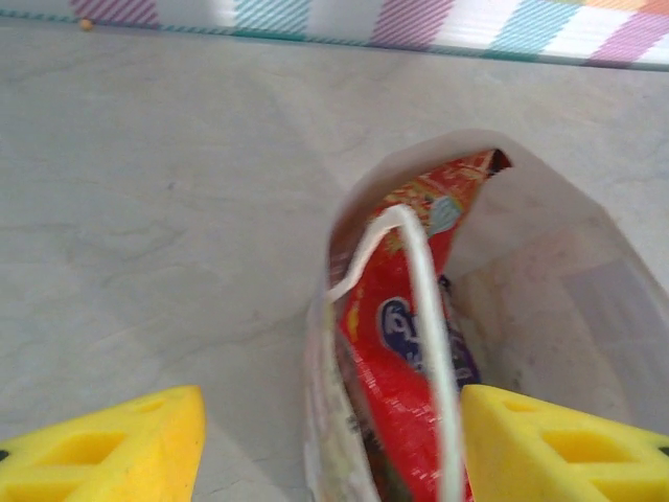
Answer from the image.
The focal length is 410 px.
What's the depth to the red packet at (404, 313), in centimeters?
around 22.2 cm
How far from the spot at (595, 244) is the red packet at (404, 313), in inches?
around 3.9 in
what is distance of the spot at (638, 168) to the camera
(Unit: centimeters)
around 57.0 cm
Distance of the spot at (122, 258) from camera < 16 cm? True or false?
false
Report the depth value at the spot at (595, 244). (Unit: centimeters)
around 19.6 cm
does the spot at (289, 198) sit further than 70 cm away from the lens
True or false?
false
